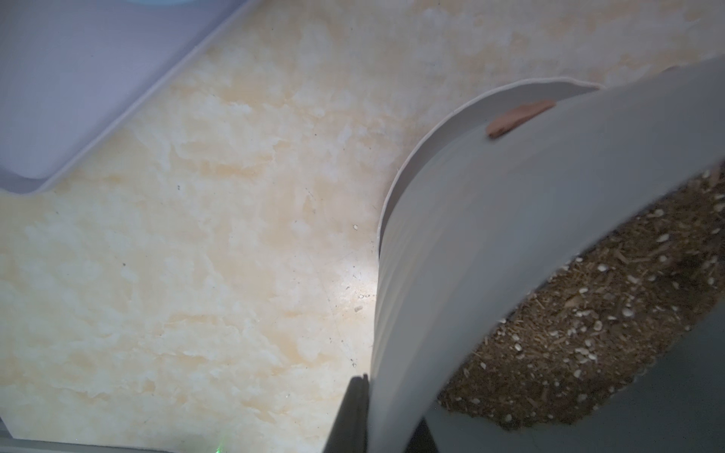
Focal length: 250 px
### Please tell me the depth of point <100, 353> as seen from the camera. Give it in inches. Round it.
approx. 11in

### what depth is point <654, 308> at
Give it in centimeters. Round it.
approx. 12cm

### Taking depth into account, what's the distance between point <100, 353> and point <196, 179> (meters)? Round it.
approx. 0.23m

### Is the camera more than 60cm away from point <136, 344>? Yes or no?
no

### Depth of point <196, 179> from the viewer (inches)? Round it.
approx. 8in

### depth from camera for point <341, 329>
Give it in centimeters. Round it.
approx. 25cm

